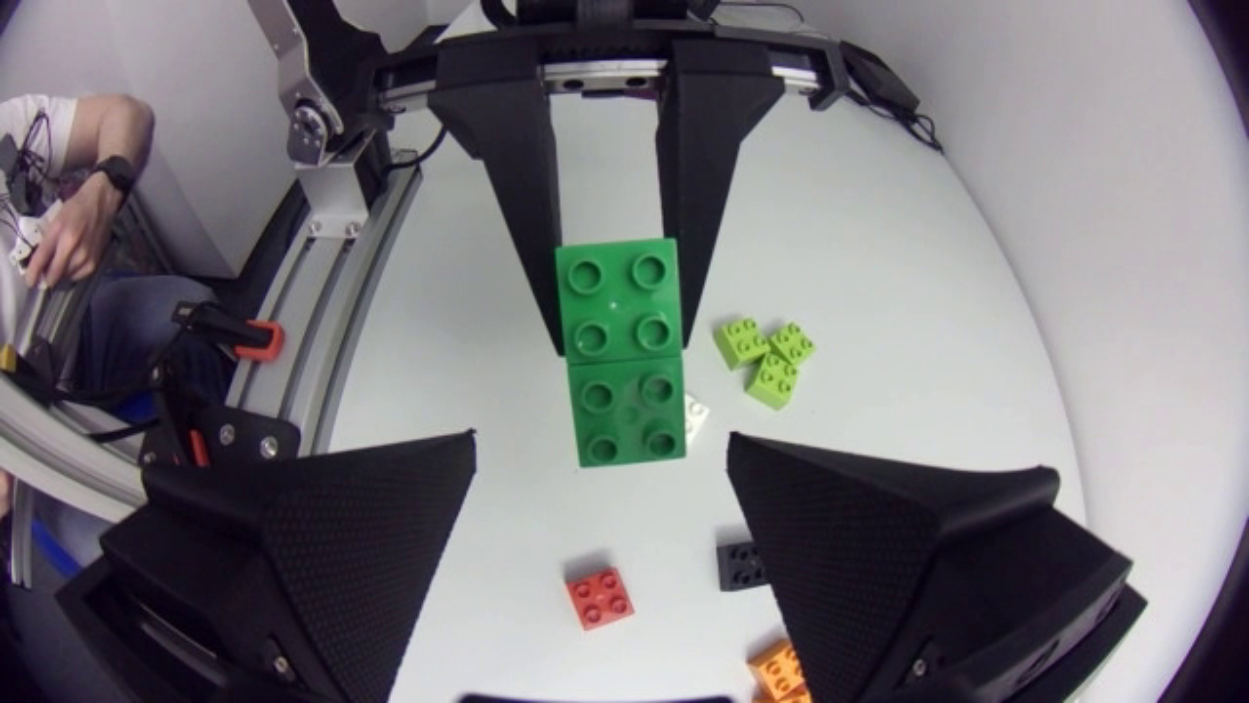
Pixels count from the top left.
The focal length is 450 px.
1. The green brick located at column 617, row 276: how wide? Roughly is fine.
About 0.03 meters.
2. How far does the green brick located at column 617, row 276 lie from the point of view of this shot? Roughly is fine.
About 0.11 meters.
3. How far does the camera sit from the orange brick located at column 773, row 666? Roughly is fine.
0.20 meters from the camera.
